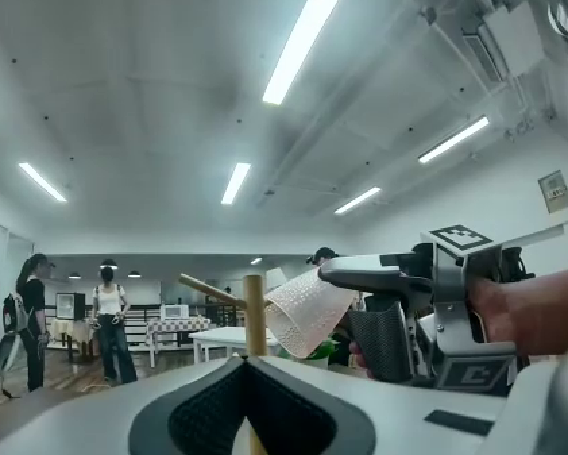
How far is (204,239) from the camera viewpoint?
4322 millimetres

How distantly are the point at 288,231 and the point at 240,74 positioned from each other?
375.1cm

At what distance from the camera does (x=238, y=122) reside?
9.789ft

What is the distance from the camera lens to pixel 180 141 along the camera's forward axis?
3042 millimetres

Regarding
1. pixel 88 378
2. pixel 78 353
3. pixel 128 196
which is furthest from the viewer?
pixel 128 196

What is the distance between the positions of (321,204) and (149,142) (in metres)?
4.077

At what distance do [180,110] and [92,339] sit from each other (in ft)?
13.524

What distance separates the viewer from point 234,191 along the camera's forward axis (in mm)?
3230

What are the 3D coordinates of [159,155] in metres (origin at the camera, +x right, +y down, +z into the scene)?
(-2.155, -1.371, 3.196)

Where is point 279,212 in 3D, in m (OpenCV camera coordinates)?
(-0.101, -0.392, 5.424)

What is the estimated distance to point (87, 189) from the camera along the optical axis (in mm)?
3206

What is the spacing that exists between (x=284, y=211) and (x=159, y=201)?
311.1 cm

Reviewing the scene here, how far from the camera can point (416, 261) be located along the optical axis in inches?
7.79

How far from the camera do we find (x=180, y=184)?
13.053ft

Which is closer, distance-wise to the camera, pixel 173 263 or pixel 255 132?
pixel 255 132

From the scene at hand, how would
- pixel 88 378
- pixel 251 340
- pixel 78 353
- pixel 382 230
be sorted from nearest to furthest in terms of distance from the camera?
pixel 251 340 < pixel 88 378 < pixel 78 353 < pixel 382 230

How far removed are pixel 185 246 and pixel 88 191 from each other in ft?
8.602

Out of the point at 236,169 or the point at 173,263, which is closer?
the point at 236,169

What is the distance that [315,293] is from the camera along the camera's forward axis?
200mm

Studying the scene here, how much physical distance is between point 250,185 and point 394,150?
294.8 cm

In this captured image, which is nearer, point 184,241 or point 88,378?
point 88,378

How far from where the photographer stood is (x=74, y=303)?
6.264ft

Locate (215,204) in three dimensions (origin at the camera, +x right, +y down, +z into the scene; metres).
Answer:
(-1.607, -0.576, 4.668)
